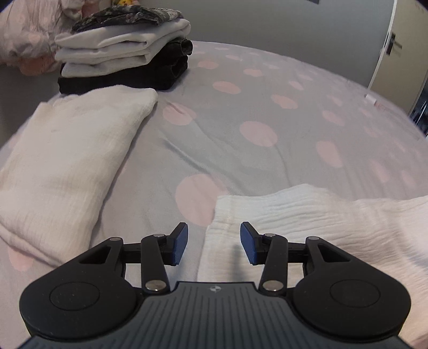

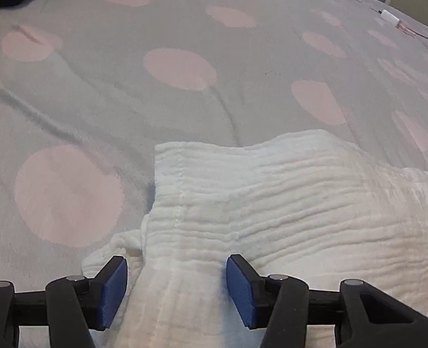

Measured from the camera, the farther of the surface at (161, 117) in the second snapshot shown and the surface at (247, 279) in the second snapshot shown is the surface at (161, 117) in the second snapshot shown.
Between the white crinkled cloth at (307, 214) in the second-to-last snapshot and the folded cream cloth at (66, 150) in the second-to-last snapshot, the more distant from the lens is the folded cream cloth.
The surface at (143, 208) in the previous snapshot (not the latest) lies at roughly 229 mm from the camera.
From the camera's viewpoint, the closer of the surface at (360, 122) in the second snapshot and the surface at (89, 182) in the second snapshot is the surface at (89, 182) in the second snapshot.
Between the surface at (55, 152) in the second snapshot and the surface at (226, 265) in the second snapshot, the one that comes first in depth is the surface at (226, 265) in the second snapshot.
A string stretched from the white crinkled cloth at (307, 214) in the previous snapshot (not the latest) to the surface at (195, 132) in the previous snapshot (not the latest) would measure 224 mm.
